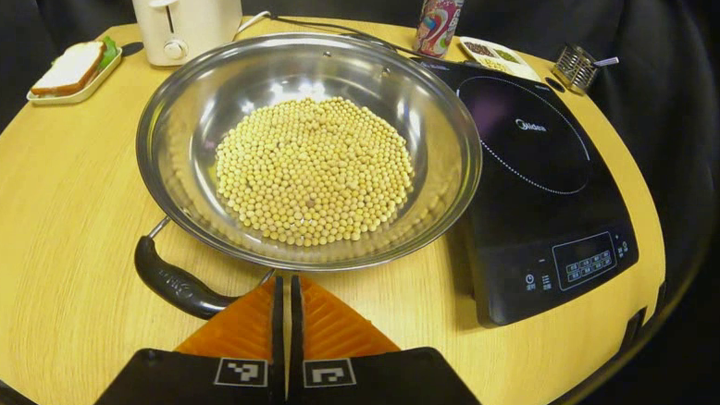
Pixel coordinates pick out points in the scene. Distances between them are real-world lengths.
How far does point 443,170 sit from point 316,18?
445 mm

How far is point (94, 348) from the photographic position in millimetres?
124

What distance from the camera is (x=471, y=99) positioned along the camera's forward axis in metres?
0.278

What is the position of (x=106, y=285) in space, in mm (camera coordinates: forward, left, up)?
(154, 180, -82)

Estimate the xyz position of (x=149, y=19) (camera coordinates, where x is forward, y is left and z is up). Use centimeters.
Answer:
(22.1, 24.4, 24.5)

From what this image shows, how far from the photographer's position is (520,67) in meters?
0.431

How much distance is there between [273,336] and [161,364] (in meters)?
0.044

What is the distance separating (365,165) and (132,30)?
552mm

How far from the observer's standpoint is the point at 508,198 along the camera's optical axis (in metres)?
0.209

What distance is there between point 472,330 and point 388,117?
0.226m

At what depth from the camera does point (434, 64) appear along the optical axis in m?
0.313

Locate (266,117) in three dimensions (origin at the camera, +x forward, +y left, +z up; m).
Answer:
(0.257, 0.087, 0.090)

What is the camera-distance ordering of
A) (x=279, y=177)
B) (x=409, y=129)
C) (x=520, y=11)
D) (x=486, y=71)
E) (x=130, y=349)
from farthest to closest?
(x=520, y=11) > (x=486, y=71) > (x=409, y=129) > (x=279, y=177) > (x=130, y=349)

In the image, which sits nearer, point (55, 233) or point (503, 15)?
point (55, 233)

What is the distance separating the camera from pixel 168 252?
18.5 cm

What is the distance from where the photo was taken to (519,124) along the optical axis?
0.267m

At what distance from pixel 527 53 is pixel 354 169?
0.845 meters

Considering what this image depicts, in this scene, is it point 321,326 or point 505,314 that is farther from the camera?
point 505,314

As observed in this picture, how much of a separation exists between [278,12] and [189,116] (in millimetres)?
492

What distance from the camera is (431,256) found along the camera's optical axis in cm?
23.0

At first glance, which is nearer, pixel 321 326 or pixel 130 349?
pixel 321 326

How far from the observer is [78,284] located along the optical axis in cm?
14.3

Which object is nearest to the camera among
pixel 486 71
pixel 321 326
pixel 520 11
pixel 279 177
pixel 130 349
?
pixel 321 326
